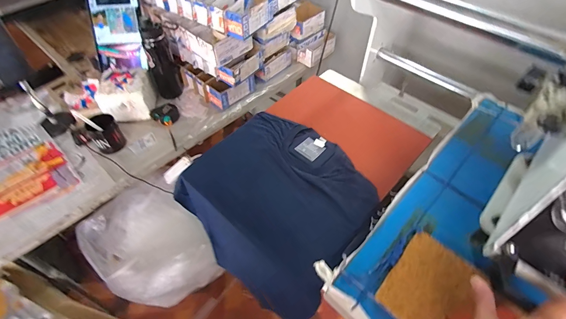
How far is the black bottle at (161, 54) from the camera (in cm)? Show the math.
Edge pixels: (143, 20), (175, 98)
Real size ≈ 29.6 cm
Size in pixels = √((175 − 143)² + (98 − 20)²) = 84 px
Focal length ≈ 300 px
Depth = focal length × real size / size in pixels = 300 × 29.6 / 84 = 105.7 cm
